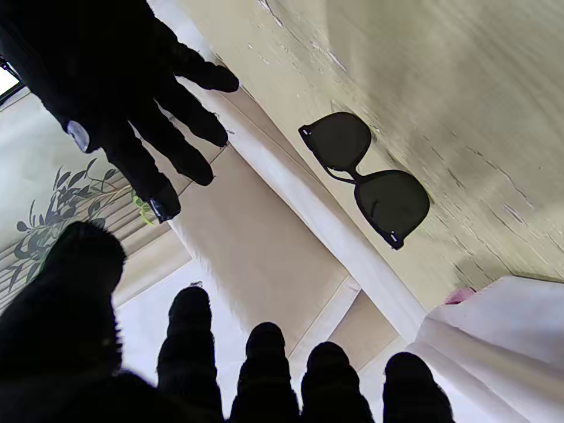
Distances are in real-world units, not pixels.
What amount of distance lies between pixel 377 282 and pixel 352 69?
1.266 ft

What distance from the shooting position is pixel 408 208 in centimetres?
28.2

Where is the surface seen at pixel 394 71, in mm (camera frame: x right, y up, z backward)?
(81, 100, -234)

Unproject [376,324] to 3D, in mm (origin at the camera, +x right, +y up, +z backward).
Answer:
(158, -188, -538)

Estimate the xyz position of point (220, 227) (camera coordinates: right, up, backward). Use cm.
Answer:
(-12.3, -3.1, -63.8)

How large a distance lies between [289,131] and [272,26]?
0.274 metres

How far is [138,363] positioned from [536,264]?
1.954 ft

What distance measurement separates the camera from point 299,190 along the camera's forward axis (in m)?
0.650

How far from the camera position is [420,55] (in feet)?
0.650

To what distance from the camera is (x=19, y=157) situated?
76.6cm

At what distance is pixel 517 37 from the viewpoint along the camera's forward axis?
0.136 m

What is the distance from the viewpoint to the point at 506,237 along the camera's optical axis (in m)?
0.234

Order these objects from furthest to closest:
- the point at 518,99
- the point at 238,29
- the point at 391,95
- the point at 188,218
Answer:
the point at 188,218 > the point at 238,29 > the point at 391,95 > the point at 518,99

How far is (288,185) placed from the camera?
660mm

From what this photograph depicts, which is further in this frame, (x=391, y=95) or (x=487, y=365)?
(x=391, y=95)

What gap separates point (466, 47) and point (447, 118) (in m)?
0.056

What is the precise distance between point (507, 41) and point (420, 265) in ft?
1.139

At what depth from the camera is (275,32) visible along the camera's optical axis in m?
0.387

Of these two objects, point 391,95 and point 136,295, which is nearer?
point 391,95

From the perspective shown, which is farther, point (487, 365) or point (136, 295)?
point (136, 295)

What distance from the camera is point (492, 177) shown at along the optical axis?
209 millimetres

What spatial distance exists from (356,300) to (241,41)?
0.490 metres

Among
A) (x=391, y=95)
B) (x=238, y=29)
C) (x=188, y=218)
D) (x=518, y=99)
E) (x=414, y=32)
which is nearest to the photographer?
(x=518, y=99)
